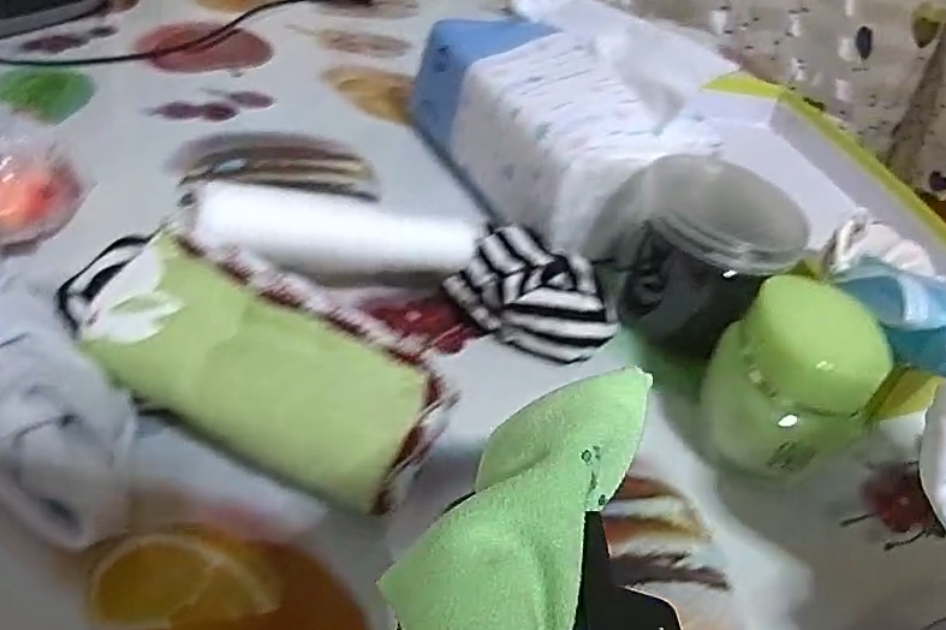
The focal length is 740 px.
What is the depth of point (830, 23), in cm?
84.2
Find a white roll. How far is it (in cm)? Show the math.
Position in the image: (319, 236)
Edge pixels: (328, 279), (341, 197)
Apparent span = sqrt((341 - 328)^2 + (279 - 197)^2) = 83 px
Physical span ≈ 2.9 cm
Distance = focal length * physical span / apparent span = 740 * 2.9 / 83 = 25.9 cm
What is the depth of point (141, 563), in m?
0.178
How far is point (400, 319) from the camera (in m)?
0.275
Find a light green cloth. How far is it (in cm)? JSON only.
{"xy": [485, 593], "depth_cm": 8.8}
